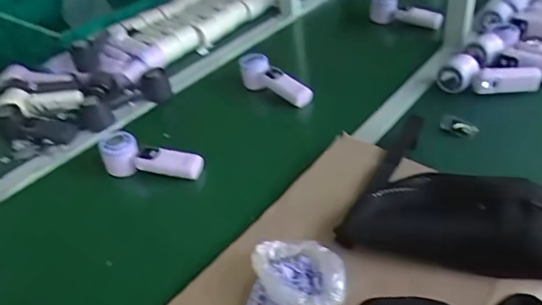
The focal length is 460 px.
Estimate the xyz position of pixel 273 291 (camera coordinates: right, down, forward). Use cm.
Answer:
(0.2, 15.1, 49.9)

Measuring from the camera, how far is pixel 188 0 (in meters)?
1.239

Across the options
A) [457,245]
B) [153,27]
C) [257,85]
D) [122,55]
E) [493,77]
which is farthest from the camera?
[153,27]

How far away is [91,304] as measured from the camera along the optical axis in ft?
2.834

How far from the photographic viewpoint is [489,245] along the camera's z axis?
1.709 feet

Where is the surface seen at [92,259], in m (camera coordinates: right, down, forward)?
(-0.329, 0.198, 0.845)

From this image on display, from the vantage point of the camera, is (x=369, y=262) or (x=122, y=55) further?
(x=122, y=55)

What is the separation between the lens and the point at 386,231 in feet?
1.805

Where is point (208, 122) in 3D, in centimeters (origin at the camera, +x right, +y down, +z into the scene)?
(-13.8, -6.6, 101.7)

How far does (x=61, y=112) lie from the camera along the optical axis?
2.812 feet

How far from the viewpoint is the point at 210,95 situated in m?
0.970

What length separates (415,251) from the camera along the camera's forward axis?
0.547 m

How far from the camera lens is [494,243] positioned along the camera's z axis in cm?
52.0

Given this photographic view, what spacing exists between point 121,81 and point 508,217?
2.433ft

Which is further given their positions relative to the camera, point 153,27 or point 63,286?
point 153,27

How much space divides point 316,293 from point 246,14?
2.762 feet

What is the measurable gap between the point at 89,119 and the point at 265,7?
0.564 meters

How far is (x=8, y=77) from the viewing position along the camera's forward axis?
960mm

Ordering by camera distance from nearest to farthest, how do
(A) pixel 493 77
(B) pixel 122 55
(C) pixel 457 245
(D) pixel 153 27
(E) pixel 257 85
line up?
(C) pixel 457 245 → (A) pixel 493 77 → (E) pixel 257 85 → (B) pixel 122 55 → (D) pixel 153 27

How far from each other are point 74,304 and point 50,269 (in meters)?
0.082

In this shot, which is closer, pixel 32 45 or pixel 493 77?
pixel 493 77

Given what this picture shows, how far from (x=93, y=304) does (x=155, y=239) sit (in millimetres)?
191

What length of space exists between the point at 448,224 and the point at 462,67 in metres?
0.426
